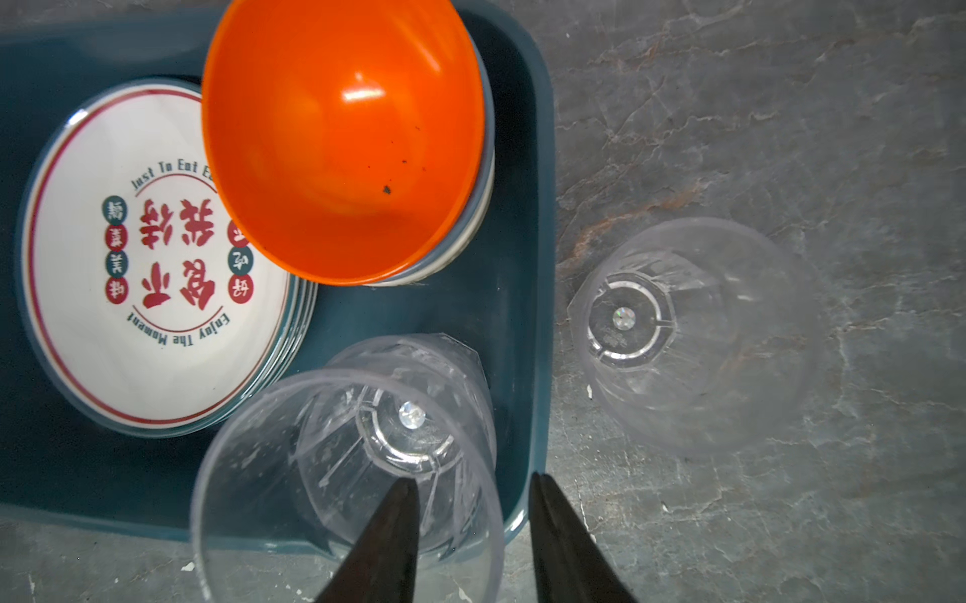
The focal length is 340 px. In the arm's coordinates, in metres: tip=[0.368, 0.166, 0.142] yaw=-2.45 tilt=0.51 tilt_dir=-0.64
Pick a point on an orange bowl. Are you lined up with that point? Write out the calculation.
Orange bowl: at (343, 118)
Where the gripper would land: (493, 388)
Offset right in the picture ~ -0.062 m
Offset up in the picture ~ 0.129 m
Picture right, in the arm's axes = (cos(yaw), sin(yaw)) = (cos(-2.45), sin(-2.45)) = (-0.770, -0.638)
Picture up, in the arm's axes = (-sin(yaw), cos(yaw)) = (0.638, -0.770)
Move = offset right * picture right + offset up * picture up = -0.062 * (-0.770, -0.638) + 0.129 * (0.638, -0.770) = (0.130, -0.060) m
New position = tip + move = (0.368, 0.166) + (0.130, -0.060) = (0.498, 0.106) m
Length of the move = sqrt(0.130**2 + (-0.060)**2) = 0.143 m
Lined up (within 0.02 m)? 0.143 >= 0.02, so no
